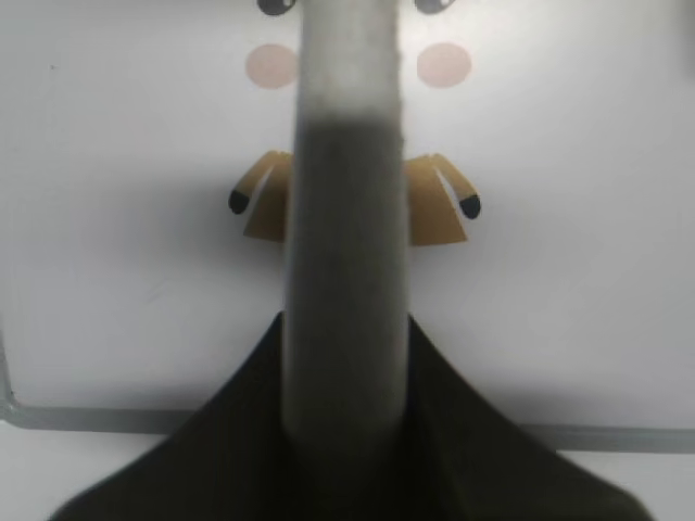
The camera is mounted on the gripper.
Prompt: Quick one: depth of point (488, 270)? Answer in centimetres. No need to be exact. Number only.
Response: 14

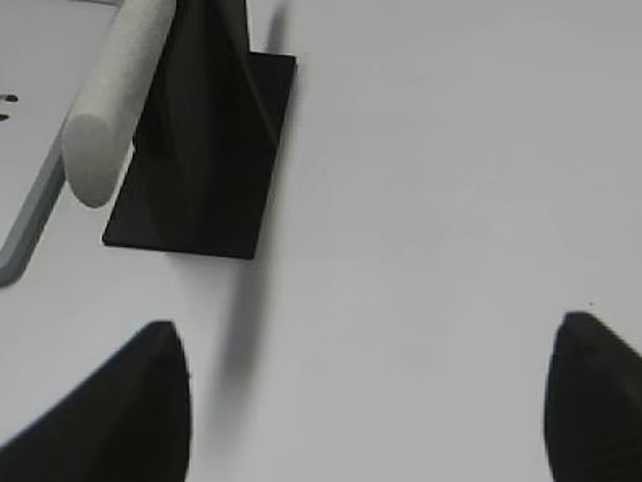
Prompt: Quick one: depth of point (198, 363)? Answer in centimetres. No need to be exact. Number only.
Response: 38

